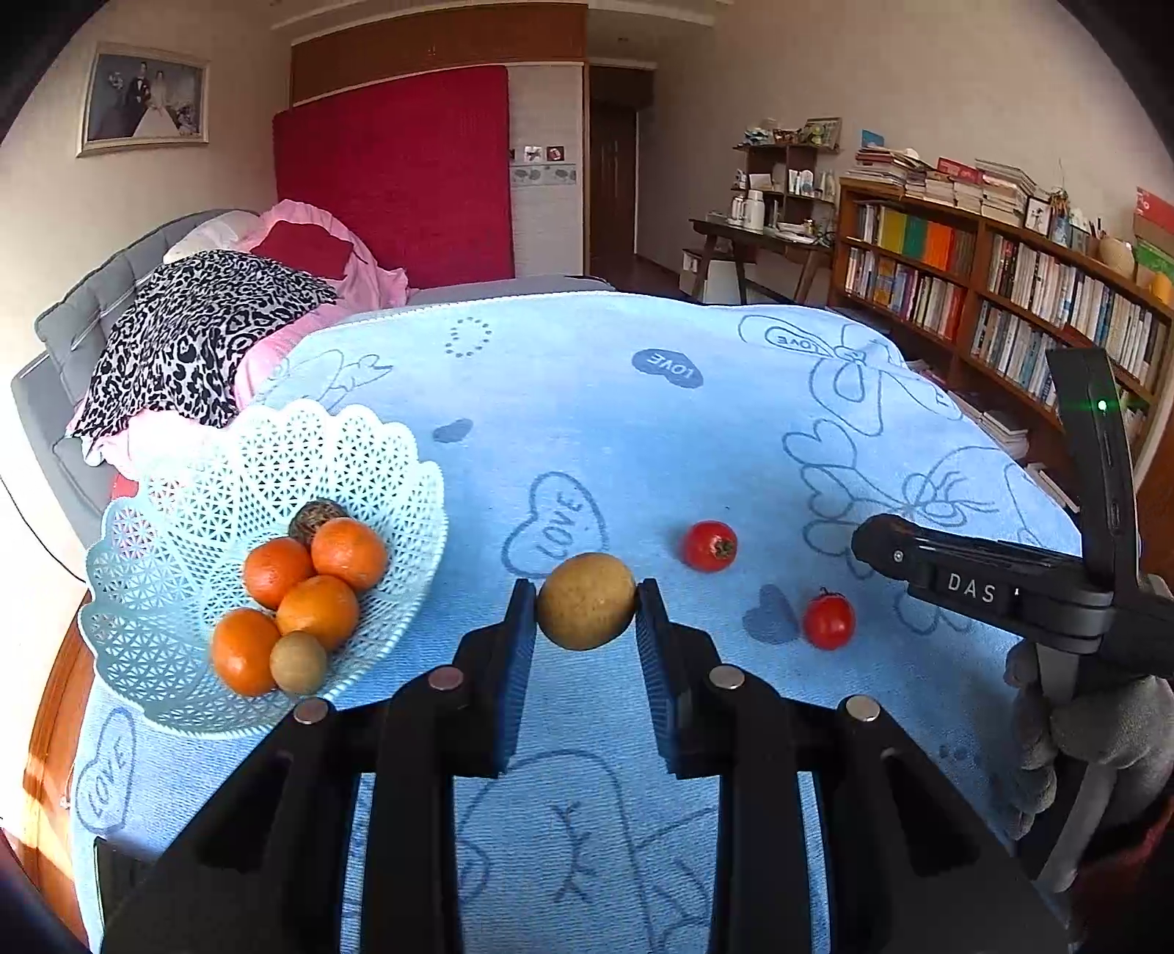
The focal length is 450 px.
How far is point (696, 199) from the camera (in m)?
3.406
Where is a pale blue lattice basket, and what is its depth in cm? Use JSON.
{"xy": [234, 501], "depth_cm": 23.0}
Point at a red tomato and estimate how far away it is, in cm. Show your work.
Position in the image: (711, 544)
Edges: (682, 546), (737, 546)
Span in the image = 737 - 682 = 55 px
Physical span ≈ 2.8 cm
Depth = focal length · physical span / span in the image = 450 · 2.8 / 55 = 22.9 cm
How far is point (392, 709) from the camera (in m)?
0.065
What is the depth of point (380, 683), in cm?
17.5
